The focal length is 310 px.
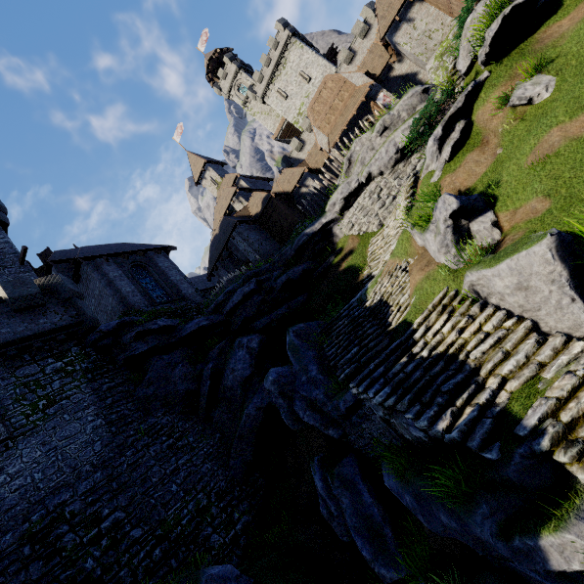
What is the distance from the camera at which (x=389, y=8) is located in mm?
23806

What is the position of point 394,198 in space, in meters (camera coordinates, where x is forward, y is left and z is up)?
(18.48, -6.13, 5.57)

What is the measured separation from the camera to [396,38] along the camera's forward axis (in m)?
23.9

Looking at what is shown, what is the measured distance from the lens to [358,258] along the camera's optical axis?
1887 cm

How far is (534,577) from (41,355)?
19.1 metres

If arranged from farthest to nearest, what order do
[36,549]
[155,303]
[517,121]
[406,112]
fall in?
1. [155,303]
2. [406,112]
3. [36,549]
4. [517,121]

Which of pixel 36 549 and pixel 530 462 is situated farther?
pixel 36 549

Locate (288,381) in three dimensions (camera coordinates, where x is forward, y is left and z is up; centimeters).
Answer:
(1318, 14, -379)

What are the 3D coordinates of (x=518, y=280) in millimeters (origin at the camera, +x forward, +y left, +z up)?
(6376, -4704, 240)

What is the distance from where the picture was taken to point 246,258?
29058 millimetres

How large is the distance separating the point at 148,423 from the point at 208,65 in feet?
218

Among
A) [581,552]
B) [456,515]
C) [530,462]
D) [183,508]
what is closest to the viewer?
[581,552]

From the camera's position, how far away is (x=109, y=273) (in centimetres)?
2075

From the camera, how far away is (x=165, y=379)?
16.9m

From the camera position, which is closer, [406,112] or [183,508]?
[183,508]

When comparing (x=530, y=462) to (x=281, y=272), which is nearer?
(x=530, y=462)

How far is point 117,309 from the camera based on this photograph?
19.8m

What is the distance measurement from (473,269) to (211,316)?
15.2m

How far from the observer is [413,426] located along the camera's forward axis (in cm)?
693

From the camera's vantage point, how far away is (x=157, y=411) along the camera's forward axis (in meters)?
16.0

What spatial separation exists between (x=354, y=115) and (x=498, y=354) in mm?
26355

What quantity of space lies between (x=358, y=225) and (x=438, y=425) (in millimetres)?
15422

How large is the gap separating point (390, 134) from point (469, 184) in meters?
9.28
